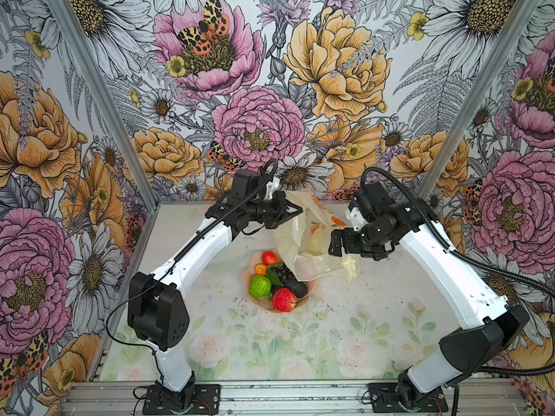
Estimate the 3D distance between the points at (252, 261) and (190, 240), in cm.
45.5
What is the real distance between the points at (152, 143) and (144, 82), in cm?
22.3
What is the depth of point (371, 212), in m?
0.600
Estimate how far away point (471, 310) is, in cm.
43.6
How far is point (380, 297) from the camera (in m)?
0.958
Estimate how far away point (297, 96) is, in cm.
93.8
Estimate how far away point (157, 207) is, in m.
1.262
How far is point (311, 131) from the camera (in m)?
1.031
